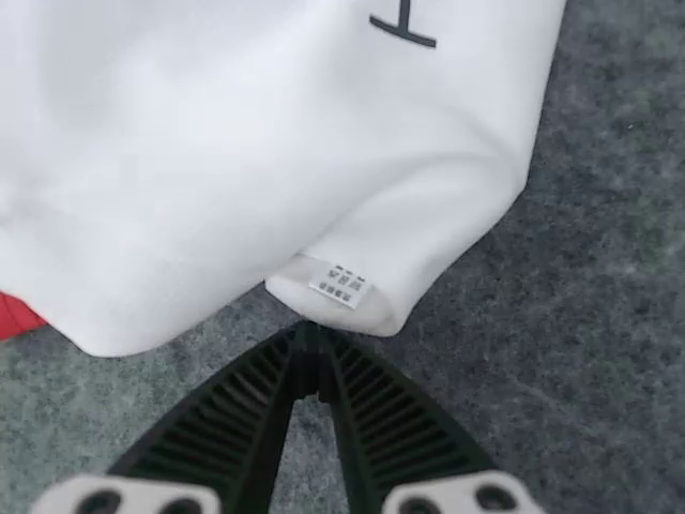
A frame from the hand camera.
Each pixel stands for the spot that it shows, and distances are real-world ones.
> What's the as-the-crow-flies distance from the point at (244,97) to the point at (428,109)? No need to be exact. Use a full sentence.
The direct distance between the point at (244,97) and the point at (428,109) works out to 5 cm.
> What's the camera's distance to the point at (613,178)? No need to be exact. Use a full sentence.
The estimated depth of the point at (613,178) from the camera is 13 cm.
> Can you measure the point at (605,54) to the point at (547,312)? No need to be exact. Use a full sentence.
The distance of the point at (605,54) from the point at (547,312) is about 7 cm.
> What's the depth of the point at (428,109) in this frame? No need to be exact. Use a full sentence.
The distance from the camera to the point at (428,109) is 12 cm.
> Estimate how far from the lens the point at (547,312) is. No need to be exact. Use a full sentence.
Measured from the camera, the point at (547,312) is 14 cm away.
> Less than 26 cm between the lens and the point at (100,76)? Reply YES or NO.
YES
